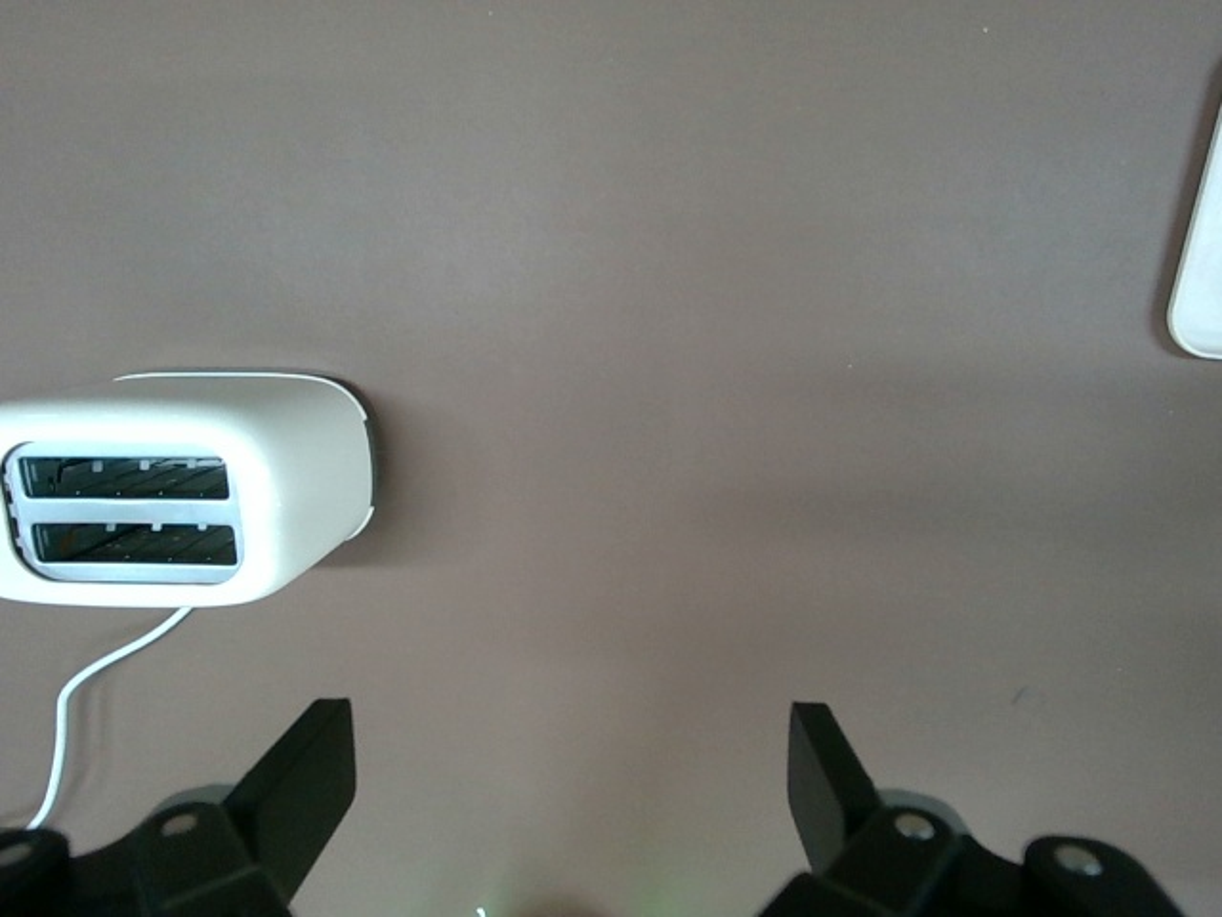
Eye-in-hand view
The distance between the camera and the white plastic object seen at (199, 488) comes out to 0.48 metres.
